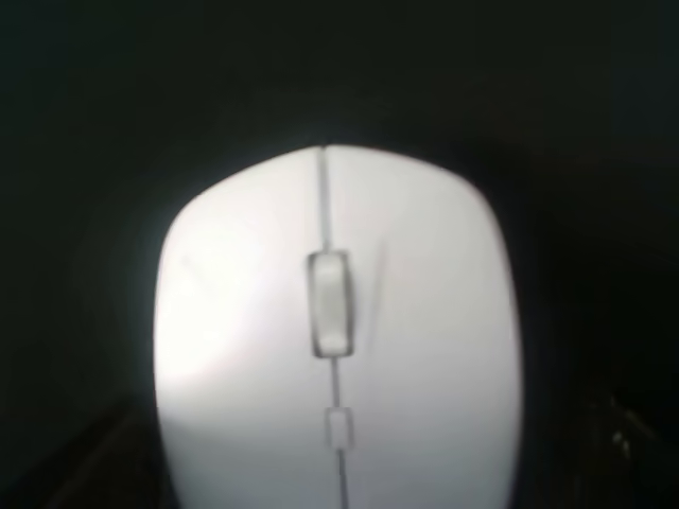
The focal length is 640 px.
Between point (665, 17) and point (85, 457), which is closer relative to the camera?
point (85, 457)

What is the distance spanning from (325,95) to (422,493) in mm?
67

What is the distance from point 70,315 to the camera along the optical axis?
0.418ft

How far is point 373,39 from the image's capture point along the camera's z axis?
0.11m

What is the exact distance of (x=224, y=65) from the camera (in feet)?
0.37

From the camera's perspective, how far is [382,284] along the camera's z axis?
0.308ft

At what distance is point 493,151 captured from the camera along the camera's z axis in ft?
0.39

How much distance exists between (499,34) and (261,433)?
0.08 meters

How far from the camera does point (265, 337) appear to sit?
93 millimetres

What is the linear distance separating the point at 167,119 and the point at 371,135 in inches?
1.45

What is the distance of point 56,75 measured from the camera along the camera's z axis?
11.4 cm

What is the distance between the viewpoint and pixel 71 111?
11.6 cm

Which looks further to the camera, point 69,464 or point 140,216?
point 140,216

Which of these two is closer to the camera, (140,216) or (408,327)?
(408,327)

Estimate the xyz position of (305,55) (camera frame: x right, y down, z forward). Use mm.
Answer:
(-6, -34, 113)

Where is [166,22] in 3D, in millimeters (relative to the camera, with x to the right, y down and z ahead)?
(-29, -39, 111)

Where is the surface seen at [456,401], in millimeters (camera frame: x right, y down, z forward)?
(17, 22, 93)

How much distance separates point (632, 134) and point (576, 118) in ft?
0.04

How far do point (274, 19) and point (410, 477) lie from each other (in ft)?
0.25

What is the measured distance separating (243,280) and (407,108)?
44 millimetres

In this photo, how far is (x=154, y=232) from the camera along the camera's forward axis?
0.12m
